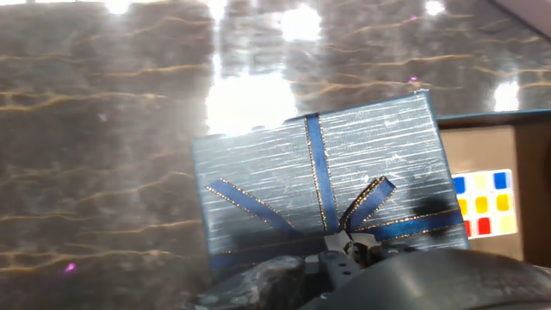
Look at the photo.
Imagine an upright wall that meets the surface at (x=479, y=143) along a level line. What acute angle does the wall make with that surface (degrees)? 89
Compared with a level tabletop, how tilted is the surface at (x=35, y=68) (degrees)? 0
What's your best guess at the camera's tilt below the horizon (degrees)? 86
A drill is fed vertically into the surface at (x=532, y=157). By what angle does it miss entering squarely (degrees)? 89
